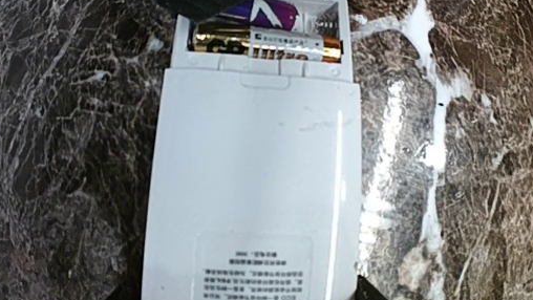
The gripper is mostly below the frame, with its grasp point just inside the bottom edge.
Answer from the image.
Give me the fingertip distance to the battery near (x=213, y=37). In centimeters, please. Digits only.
7.5
